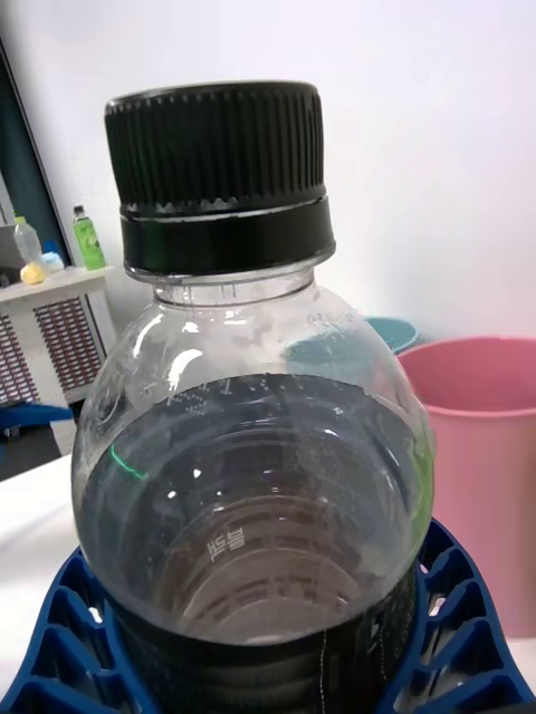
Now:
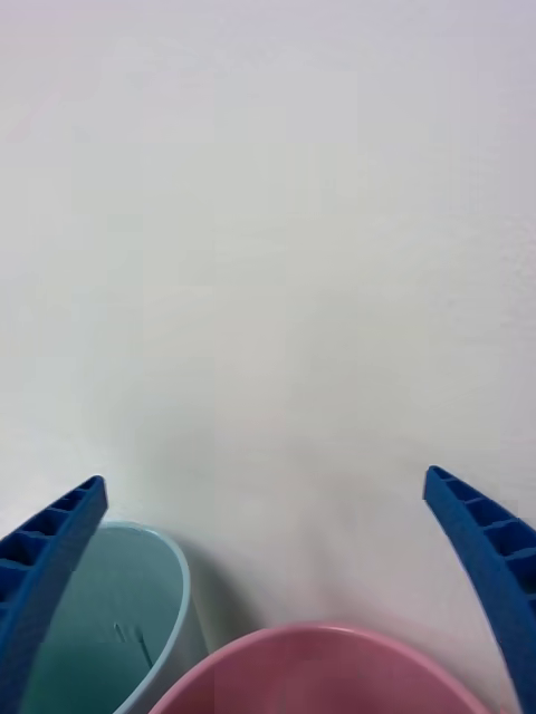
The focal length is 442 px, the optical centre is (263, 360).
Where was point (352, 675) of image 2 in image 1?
[511, 362]
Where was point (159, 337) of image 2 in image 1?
[421, 192]
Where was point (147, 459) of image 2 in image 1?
[397, 275]
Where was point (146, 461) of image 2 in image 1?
[396, 277]
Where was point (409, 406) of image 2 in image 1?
out of view
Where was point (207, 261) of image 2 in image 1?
[457, 143]
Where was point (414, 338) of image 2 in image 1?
out of view
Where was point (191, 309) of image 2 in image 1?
[444, 171]
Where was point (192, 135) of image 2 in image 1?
[460, 76]
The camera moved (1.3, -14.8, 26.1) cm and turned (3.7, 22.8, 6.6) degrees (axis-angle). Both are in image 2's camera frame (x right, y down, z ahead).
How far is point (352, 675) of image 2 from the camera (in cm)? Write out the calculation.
In image 1: (511, 362)
Lens distortion: too large to triangulate
Depth ≈ 22.2 cm
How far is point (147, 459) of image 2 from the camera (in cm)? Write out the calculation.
In image 1: (397, 275)
Lens distortion: small
With the camera's turn undone = (397, 275) rotated by (-3.7, -22.8, -6.6) degrees = (208, 303)
Disparity in y = 303 - 459 = -156 px
Pixels from centre = 303 - 360 = -57 px
Depth = (focal length · move down - pixels from centre · move ahead) / disparity = (442 · (-14.8) - (-57) · 26.1) / (-156) = (-6541.6 - (-1487.7)) / (-156) = -5053.9 / (-156) = 32.4 cm
